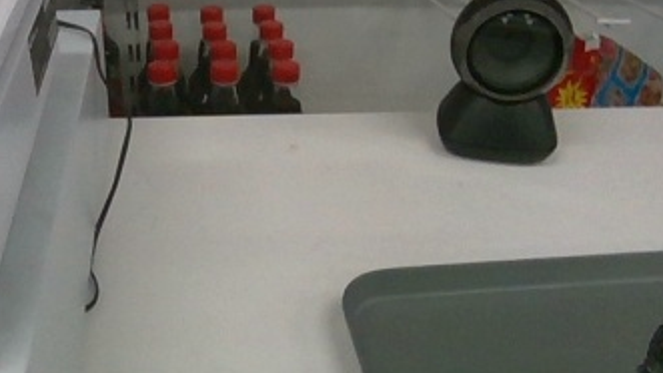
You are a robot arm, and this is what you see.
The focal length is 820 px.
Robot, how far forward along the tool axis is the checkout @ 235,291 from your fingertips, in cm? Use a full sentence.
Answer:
In the pointing direction, the distance still to close between the jaws and the checkout @ 235,291 is 32.9 cm.
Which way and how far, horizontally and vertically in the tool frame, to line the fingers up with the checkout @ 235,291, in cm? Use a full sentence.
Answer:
In gripper coordinates, pointing the fingers straight at the checkout @ 235,291 calls for a shift of 0.6 cm to the left and 24.8 cm down.
